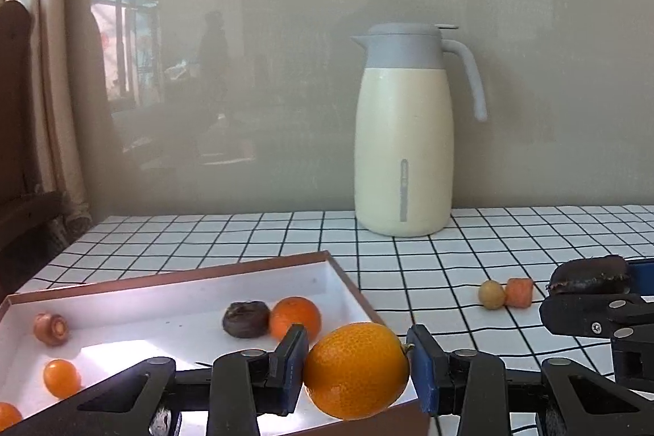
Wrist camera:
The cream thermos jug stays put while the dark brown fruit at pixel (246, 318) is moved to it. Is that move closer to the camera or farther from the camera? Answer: Farther.
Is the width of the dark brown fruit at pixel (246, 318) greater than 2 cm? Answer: Yes.
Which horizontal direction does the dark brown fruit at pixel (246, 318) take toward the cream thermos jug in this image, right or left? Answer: Right.
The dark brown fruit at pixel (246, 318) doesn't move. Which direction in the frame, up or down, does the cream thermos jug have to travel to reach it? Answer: Down.
